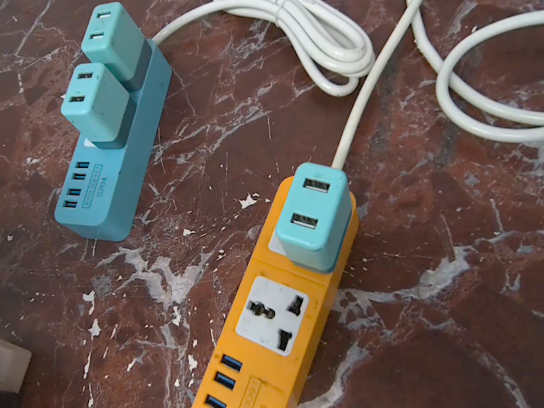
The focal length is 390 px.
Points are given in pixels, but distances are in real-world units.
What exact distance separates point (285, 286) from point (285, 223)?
0.050 m

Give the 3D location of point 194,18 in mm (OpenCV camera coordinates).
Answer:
(-71, -153, 356)

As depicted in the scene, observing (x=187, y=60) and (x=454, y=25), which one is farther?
(x=187, y=60)

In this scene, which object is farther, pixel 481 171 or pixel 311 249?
pixel 481 171

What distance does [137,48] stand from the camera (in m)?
0.305

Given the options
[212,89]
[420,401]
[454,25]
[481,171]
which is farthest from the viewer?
[212,89]

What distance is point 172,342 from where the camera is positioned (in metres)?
0.262

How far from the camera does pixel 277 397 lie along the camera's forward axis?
0.206 meters

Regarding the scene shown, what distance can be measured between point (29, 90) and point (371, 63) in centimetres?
34.0

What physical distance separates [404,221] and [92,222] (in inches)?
8.46

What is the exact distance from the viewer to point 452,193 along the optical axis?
0.259 metres

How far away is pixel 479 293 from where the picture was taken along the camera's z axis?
233 mm

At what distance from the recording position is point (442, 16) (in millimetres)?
312

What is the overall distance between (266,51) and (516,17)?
174mm

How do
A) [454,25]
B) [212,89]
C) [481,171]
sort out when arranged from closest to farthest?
1. [481,171]
2. [454,25]
3. [212,89]

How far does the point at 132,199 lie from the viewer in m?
0.305

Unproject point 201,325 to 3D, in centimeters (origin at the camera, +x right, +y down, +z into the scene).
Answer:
(-4.9, 7.8, 26.2)

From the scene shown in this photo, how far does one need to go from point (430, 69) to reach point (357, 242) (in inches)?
5.17

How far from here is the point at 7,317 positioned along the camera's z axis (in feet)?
0.984

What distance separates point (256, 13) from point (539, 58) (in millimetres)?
206

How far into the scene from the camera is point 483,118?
274 mm

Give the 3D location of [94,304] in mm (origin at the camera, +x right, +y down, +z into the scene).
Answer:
(-136, 72, 287)

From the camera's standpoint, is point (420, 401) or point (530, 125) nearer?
point (420, 401)
